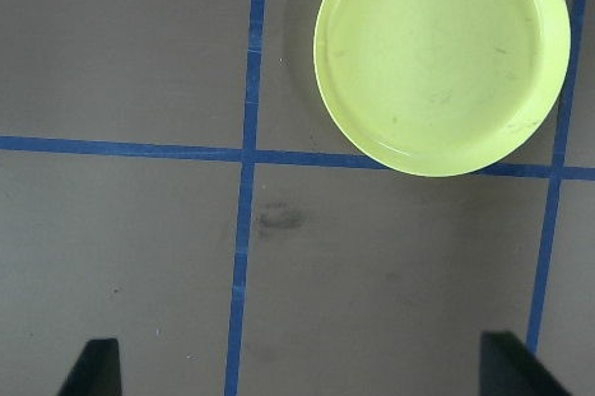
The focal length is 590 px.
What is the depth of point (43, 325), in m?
0.445
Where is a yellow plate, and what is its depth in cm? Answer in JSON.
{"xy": [442, 38], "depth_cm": 42.9}
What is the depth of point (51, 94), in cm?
42.0
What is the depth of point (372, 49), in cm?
42.7
